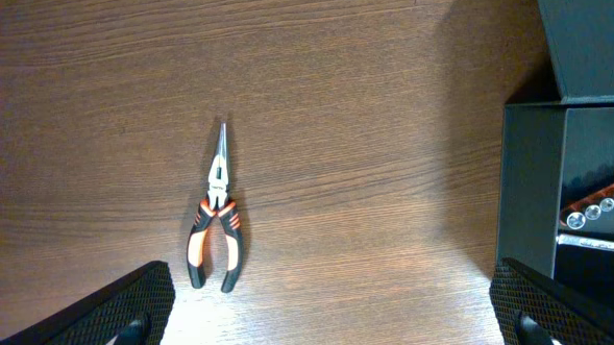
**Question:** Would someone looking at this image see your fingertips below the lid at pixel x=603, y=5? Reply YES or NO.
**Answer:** YES.

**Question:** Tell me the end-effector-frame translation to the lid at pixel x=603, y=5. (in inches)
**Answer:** The gripper should go 7.8 inches right, 2.5 inches up and 7.9 inches forward.

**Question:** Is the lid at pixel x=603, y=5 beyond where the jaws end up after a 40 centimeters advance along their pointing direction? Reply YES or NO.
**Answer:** NO.

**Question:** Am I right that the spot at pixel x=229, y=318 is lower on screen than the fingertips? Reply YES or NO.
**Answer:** YES.

